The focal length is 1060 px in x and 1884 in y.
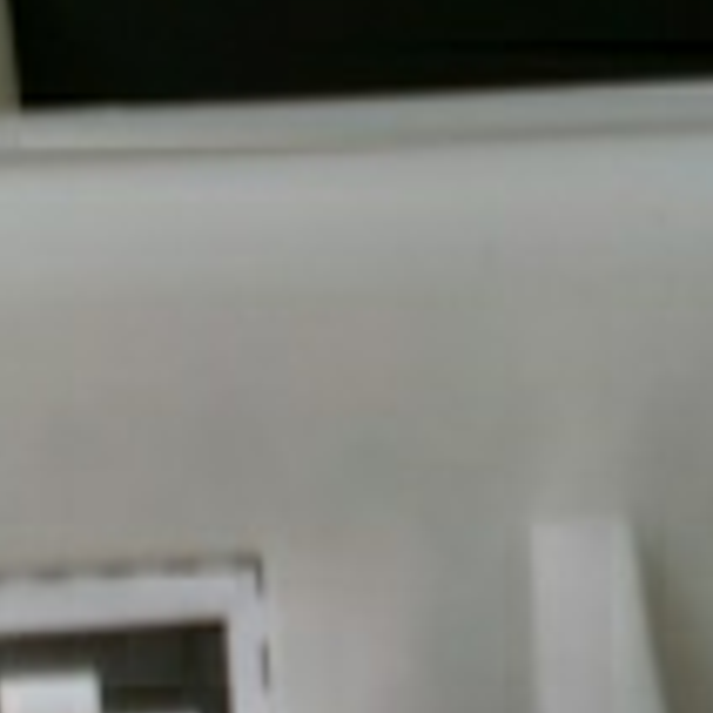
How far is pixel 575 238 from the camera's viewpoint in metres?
0.074

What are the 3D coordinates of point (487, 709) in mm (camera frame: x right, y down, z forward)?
(10, 15, 82)

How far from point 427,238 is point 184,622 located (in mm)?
25

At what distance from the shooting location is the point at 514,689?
0.082 metres

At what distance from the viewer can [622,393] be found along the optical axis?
0.076 metres

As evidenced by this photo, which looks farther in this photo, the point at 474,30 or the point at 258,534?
the point at 474,30

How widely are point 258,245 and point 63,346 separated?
0.57 inches

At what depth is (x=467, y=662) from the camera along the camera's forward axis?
81 millimetres

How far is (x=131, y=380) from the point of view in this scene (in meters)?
0.079

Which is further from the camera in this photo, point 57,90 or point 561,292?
point 57,90

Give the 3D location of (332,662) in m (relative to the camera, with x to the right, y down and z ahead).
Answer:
(-0.002, 0.013, 0.082)

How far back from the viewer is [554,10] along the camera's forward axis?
134mm

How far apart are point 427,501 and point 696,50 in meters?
0.073

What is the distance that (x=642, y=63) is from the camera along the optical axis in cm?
13.5

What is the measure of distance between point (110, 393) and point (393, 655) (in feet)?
0.076

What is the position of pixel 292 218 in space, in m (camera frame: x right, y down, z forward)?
(-0.004, -0.005, 0.075)

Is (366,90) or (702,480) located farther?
(366,90)

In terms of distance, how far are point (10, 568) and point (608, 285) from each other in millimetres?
45

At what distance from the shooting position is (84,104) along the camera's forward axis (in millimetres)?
139

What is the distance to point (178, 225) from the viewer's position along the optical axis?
3.00 inches
